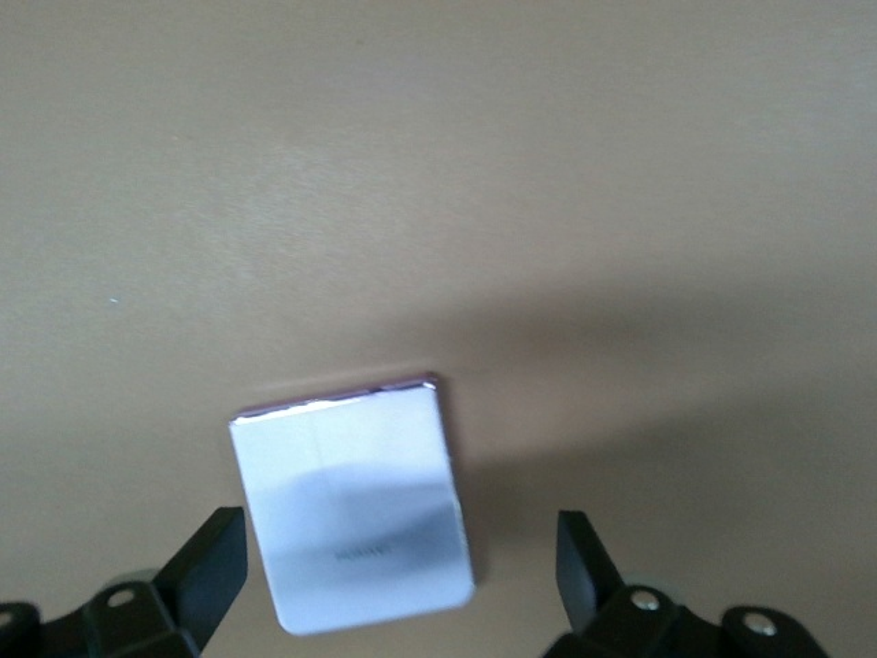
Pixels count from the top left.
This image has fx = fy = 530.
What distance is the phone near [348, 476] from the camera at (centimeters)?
The phone near [348, 476] sits about 18.7 cm away.
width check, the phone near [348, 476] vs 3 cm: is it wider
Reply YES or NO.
YES.
